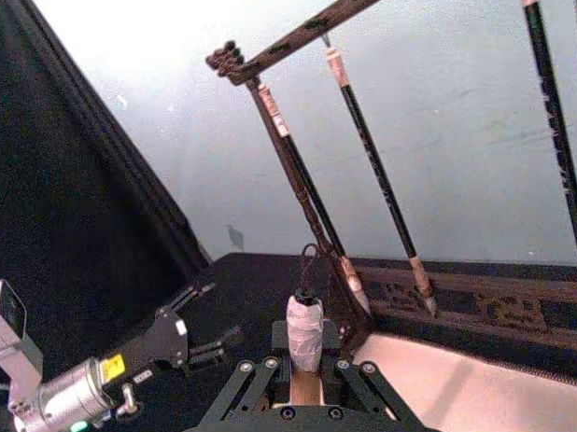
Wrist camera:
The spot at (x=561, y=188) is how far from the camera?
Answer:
0.373 metres from the camera.
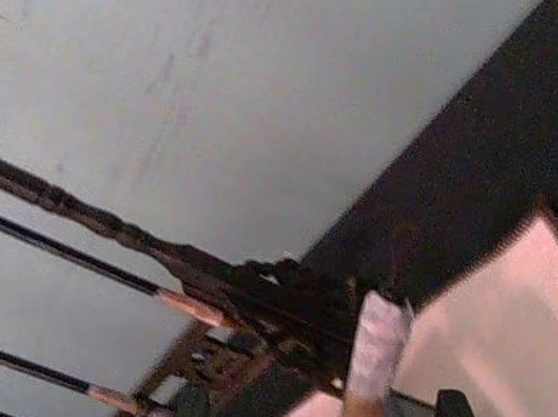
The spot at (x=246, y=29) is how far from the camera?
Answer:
0.384 metres from the camera.
